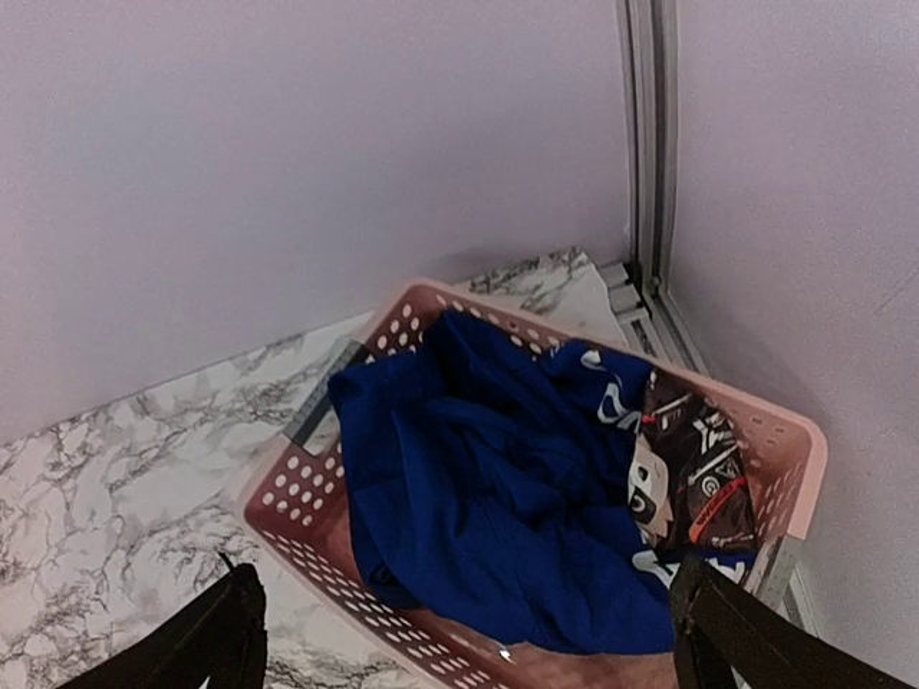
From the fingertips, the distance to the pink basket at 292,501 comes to 246 millimetres.
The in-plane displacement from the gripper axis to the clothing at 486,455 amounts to 13 millimetres to the right and 74 millimetres down.
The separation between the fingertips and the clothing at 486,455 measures 163 millimetres.
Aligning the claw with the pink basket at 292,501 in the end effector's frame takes 114 millimetres to the left and 137 millimetres down.
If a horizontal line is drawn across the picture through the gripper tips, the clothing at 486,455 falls above it.
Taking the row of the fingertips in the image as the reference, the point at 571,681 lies below it.
